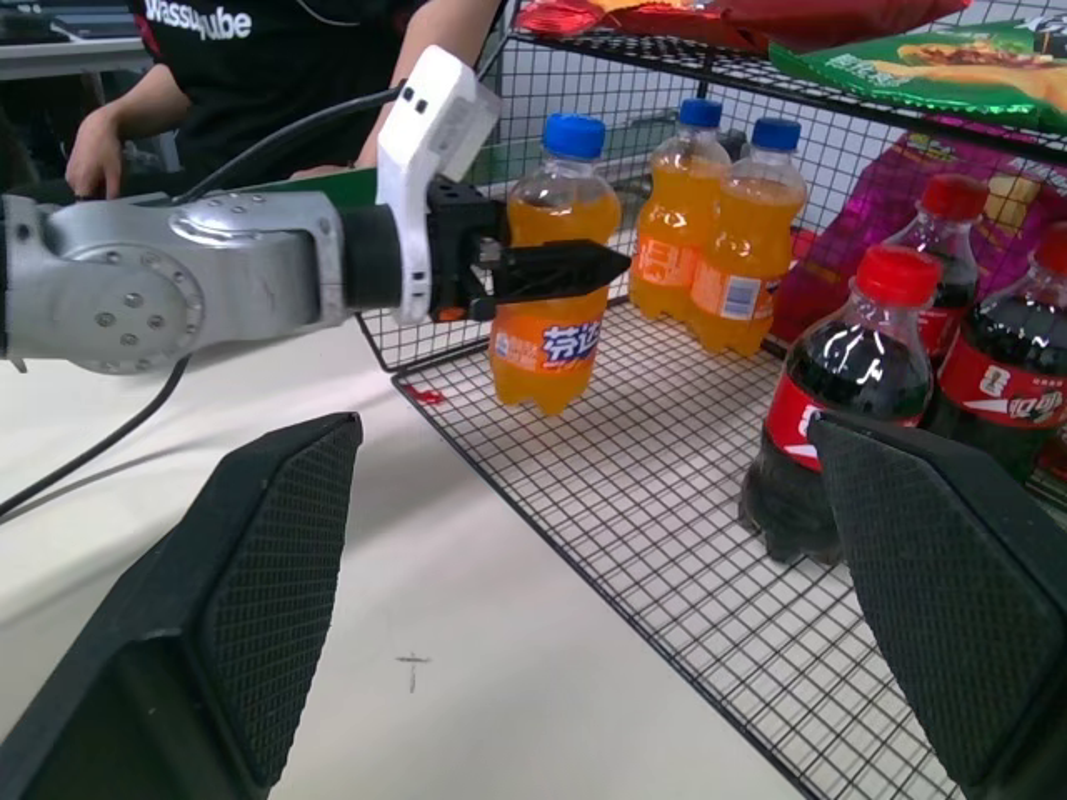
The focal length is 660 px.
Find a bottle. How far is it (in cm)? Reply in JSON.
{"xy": [861, 362], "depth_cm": 27.1}
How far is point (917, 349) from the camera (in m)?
0.269
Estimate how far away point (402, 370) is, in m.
0.440
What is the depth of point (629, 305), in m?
0.539
